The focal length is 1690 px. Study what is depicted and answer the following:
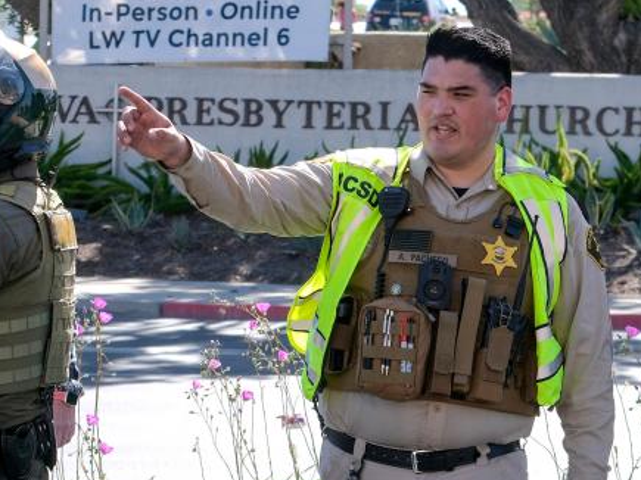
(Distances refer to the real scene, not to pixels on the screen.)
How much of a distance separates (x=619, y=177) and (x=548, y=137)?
1.07 meters

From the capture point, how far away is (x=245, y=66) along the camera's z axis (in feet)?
65.5

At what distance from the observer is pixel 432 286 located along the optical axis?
377 centimetres

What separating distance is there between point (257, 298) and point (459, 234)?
10.9 metres

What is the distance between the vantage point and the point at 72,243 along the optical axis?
4.14m

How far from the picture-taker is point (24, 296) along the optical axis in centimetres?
395

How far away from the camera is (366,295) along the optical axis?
12.7 ft

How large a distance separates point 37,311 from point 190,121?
49.2 ft

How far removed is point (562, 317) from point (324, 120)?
1474 cm

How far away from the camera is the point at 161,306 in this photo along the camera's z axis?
1446cm

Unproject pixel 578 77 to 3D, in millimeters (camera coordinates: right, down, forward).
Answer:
(2720, -1718, 17763)

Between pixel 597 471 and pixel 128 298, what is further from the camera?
pixel 128 298

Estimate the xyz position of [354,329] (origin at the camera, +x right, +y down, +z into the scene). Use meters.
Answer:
(0.08, 0.20, 3.83)

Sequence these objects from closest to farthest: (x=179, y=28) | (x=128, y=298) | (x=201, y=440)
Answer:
(x=201, y=440) < (x=128, y=298) < (x=179, y=28)

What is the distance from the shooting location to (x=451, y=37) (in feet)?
12.8

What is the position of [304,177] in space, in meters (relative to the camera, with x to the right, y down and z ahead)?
(-0.04, -0.15, 3.96)

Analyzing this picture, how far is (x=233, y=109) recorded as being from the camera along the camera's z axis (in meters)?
18.7

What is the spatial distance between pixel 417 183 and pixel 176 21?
15471mm

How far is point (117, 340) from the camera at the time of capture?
510 inches

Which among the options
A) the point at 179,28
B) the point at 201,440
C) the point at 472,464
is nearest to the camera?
the point at 472,464

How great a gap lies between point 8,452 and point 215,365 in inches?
72.1

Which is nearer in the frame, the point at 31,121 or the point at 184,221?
the point at 31,121

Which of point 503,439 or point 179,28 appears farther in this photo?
point 179,28
